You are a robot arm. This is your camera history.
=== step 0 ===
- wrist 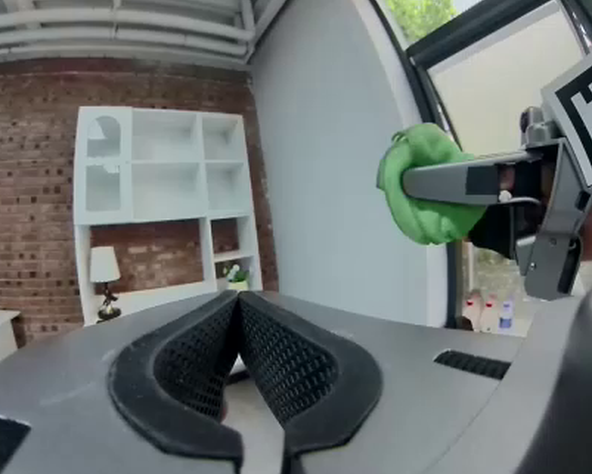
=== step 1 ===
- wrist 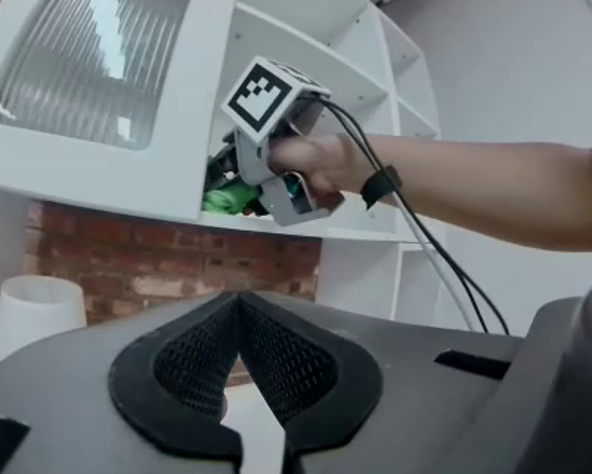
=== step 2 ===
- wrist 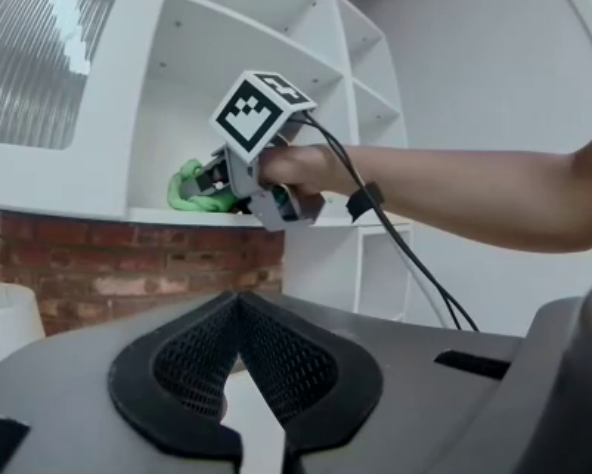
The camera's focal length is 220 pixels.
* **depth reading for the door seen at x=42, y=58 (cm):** 8
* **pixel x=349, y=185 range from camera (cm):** 22
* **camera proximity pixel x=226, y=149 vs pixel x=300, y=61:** pixel x=226, y=149
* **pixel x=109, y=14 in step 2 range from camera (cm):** 11
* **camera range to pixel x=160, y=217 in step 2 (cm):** 21
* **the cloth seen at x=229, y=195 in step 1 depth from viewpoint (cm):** 25
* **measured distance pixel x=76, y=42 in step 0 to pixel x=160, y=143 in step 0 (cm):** 105
